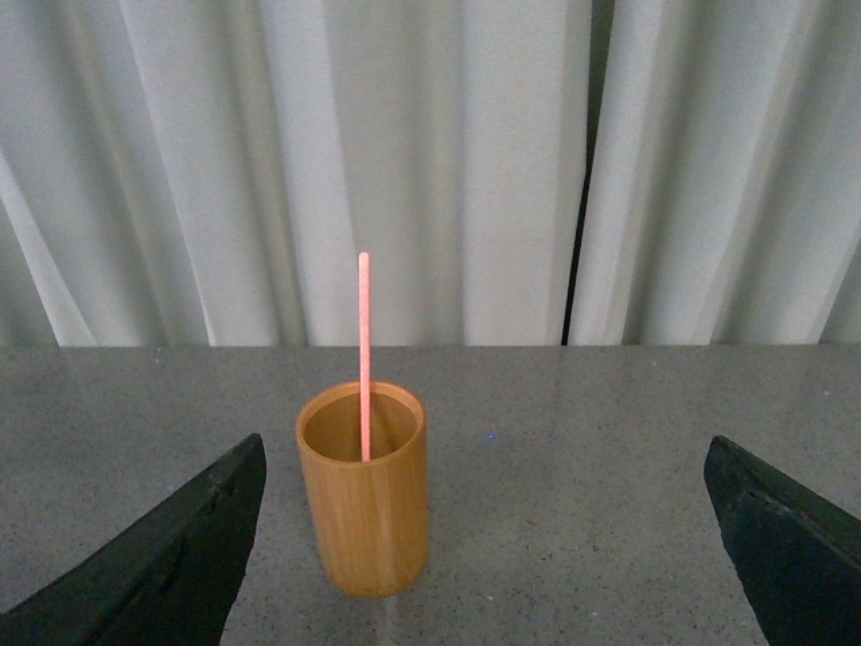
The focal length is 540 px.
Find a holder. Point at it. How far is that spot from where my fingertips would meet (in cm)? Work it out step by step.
Where the fingertips would meet: at (473, 450), depth ~ 10.0 cm
Holder: at (365, 489), depth ~ 30.9 cm
Forward = object depth - fingertip depth = 30.9 - 10.0 = 20.9 cm
Right of the fingertips ~ -4.6 cm
Down from the fingertips ~ 7.0 cm
Distance = sqrt(forward**2 + right**2 + down**2) = sqrt(20.9**2 + (-4.6)**2 + 7.0**2) = 22.5 cm
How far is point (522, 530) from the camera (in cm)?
41.4
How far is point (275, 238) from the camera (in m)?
0.62
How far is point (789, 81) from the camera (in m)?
0.50
